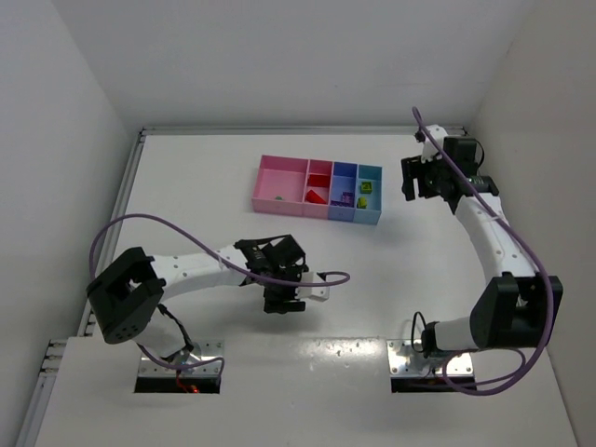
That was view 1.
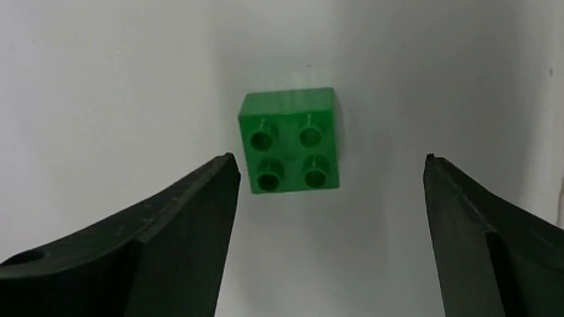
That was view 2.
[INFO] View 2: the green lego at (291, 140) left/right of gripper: Left.
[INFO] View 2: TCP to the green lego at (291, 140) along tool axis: 1.4cm.
